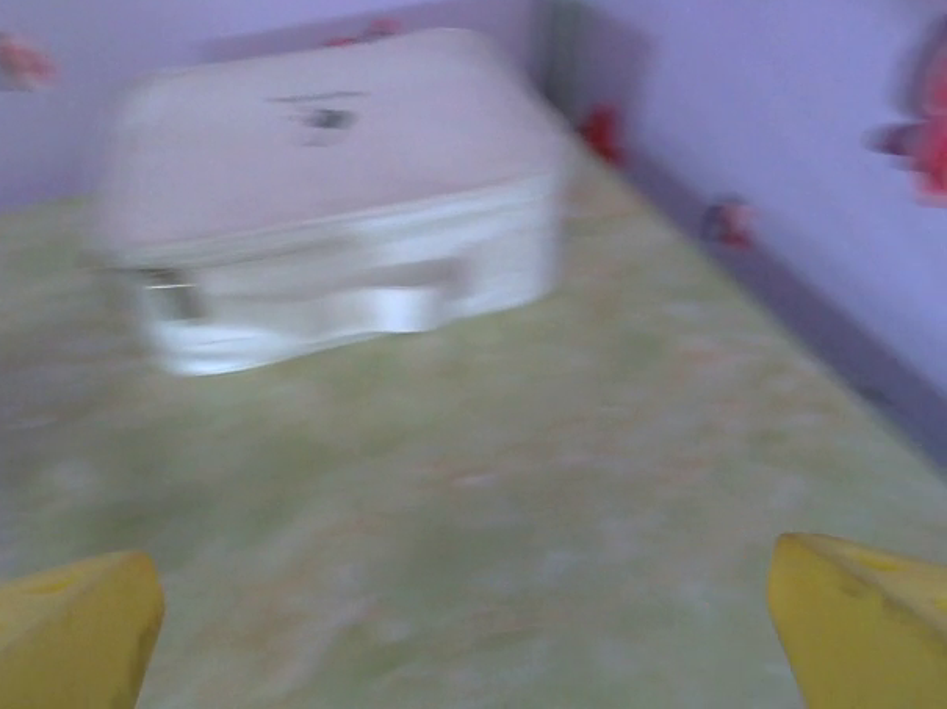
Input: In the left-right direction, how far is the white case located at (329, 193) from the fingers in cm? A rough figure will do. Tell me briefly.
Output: 6 cm to the left or so.
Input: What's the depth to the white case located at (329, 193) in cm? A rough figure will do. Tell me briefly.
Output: Its depth is about 31 cm.
